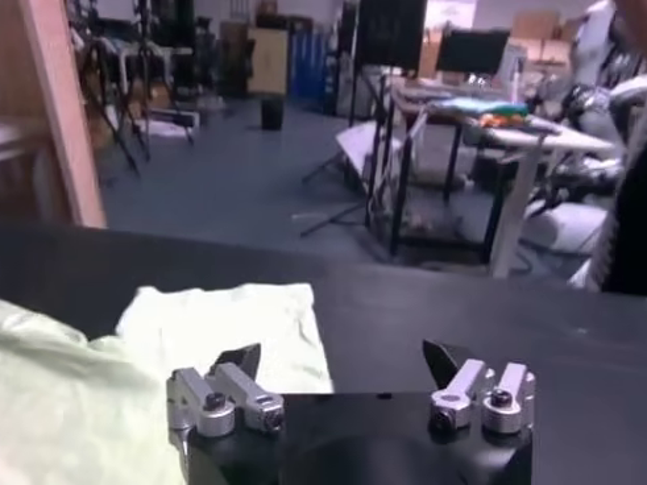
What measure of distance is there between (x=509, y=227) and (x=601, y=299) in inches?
43.58

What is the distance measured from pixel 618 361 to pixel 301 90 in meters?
7.780

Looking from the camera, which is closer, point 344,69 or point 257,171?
point 257,171

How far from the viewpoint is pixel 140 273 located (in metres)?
0.456

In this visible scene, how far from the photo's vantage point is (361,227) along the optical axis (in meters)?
2.619

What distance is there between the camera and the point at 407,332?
395mm

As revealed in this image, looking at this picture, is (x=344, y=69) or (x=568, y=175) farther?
(x=344, y=69)

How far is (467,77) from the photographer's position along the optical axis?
12.313 ft

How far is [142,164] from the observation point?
3.506 m

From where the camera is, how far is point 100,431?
0.879ft

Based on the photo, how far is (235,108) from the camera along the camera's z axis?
627.4cm

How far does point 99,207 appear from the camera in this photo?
4.804ft

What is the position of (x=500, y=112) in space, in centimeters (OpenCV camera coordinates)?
(63.2, -46.4, 155.7)

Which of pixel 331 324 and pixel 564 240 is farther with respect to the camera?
pixel 564 240

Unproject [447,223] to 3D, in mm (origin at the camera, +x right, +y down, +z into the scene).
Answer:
(803, -123, 2824)

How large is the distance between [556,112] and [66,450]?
2.756 meters

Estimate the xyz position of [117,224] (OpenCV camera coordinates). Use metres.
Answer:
(-1.170, -0.101, 2.461)

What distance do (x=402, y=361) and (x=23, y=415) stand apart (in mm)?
273

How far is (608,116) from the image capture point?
85.75 inches

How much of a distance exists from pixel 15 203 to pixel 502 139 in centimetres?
151.7

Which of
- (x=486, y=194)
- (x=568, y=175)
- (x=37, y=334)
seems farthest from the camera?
(x=486, y=194)

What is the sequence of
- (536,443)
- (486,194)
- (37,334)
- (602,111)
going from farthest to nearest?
(486,194) > (602,111) > (37,334) > (536,443)

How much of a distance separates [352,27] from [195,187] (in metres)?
1.505
